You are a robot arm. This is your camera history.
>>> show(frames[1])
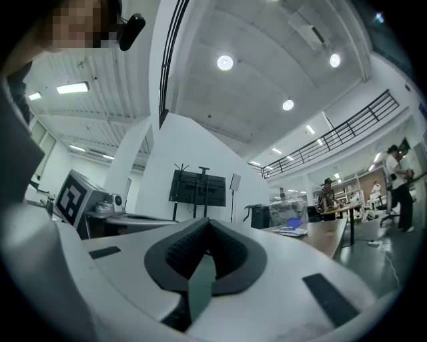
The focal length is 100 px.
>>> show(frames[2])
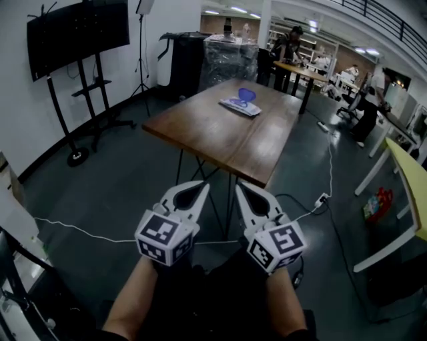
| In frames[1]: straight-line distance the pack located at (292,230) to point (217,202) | 1.69 m |
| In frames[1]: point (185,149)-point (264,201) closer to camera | point (185,149) |
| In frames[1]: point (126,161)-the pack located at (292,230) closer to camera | the pack located at (292,230) |
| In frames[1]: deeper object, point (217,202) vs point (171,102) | point (171,102) |
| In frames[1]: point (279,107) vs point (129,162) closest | point (129,162) |
